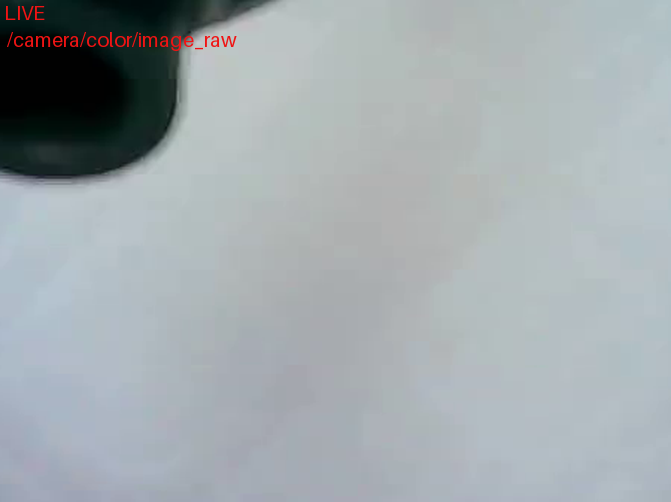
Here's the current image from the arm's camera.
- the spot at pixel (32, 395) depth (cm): 34
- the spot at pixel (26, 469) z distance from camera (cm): 33
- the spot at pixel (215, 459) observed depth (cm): 33
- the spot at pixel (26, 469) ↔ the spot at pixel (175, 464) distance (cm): 7
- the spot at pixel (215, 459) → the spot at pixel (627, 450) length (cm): 20
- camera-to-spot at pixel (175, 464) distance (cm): 33
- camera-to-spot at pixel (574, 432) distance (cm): 33
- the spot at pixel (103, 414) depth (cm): 33
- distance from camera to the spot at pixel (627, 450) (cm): 33
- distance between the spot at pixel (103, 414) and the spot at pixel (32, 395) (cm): 4
